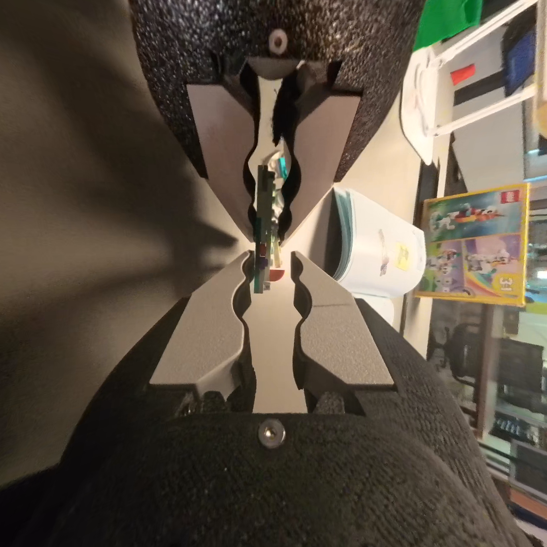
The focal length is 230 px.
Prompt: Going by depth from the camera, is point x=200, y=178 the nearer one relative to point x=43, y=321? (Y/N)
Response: N.

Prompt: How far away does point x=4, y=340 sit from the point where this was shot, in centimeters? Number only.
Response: 9.9

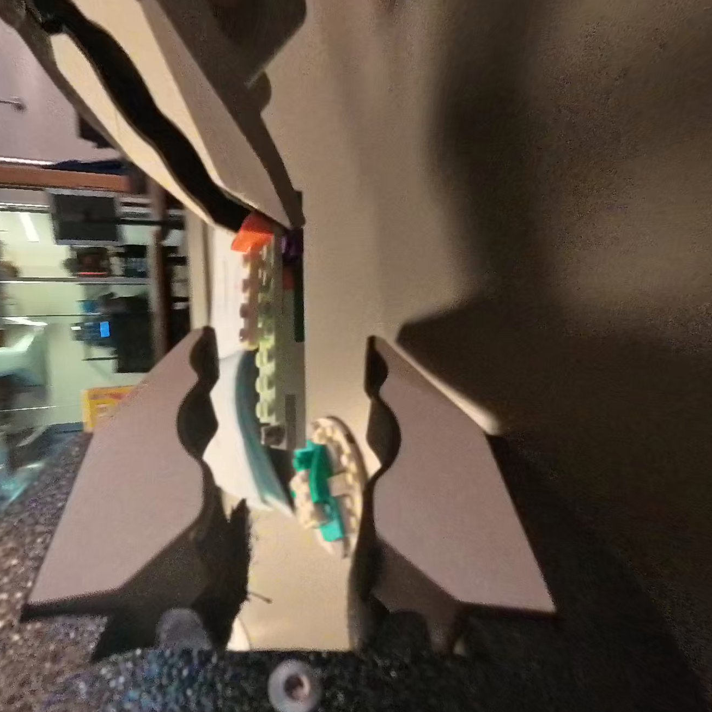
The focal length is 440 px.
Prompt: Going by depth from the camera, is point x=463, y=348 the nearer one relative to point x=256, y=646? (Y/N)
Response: Y.

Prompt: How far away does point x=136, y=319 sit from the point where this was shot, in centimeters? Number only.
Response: 300.6

